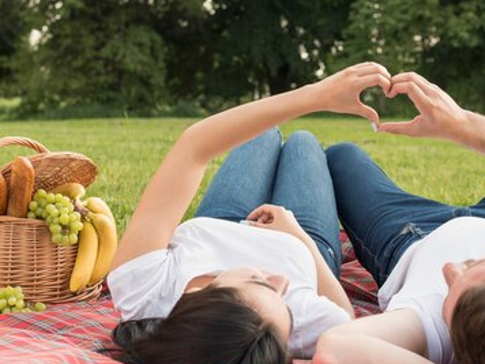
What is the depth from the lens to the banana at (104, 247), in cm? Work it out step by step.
Edges: (93, 211), (92, 284)
Actual size across the view ≈ 30.9 cm
Size in the image = sqrt((93 - 92)^2 + (284 - 211)^2) = 73 px
Focal length ≈ 890 px
Depth = focal length * actual size / size in the image = 890 * 30.9 / 73 = 376.7 cm
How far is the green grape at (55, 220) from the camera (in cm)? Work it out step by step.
Edges: (55, 192), (56, 244)
Actual size across the view ≈ 20.8 cm
Size in the image = sqrt((56 - 55)^2 + (244 - 192)^2) = 52 px
Depth = focal length * actual size / size in the image = 890 * 20.8 / 52 = 356.0 cm
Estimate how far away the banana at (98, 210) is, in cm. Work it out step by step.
Edges: (83, 205), (113, 215)
Actual size across the view ≈ 13.6 cm
Size in the image = sqrt((113 - 83)^2 + (215 - 205)^2) = 32 px
Depth = focal length * actual size / size in the image = 890 * 13.6 / 32 = 378.2 cm
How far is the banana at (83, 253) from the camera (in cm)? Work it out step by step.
Edges: (90, 222), (75, 292)
Actual size across the view ≈ 29.6 cm
Size in the image = sqrt((90 - 75)^2 + (292 - 222)^2) = 72 px
Depth = focal length * actual size / size in the image = 890 * 29.6 / 72 = 365.9 cm
